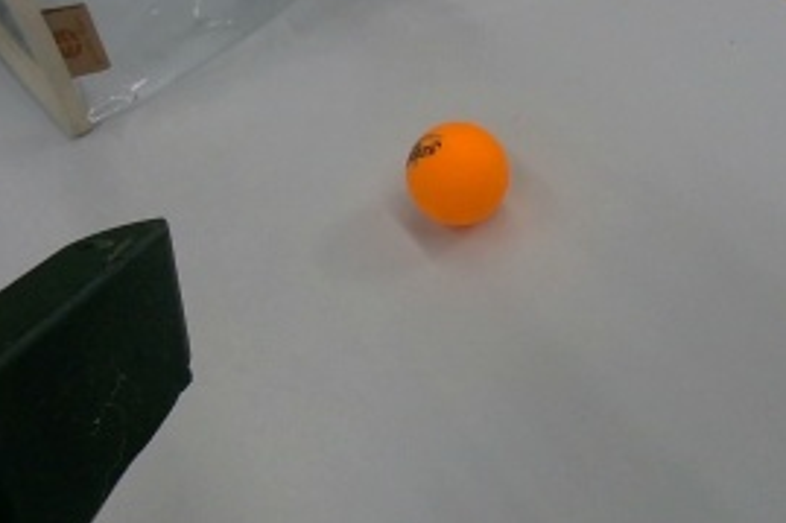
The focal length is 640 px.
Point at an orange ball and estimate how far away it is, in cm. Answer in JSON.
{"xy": [460, 162], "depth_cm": 23.2}
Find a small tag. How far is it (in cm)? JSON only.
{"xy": [68, 18], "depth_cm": 26.9}
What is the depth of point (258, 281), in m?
0.249
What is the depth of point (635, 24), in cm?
32.9
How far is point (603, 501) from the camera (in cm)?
19.6
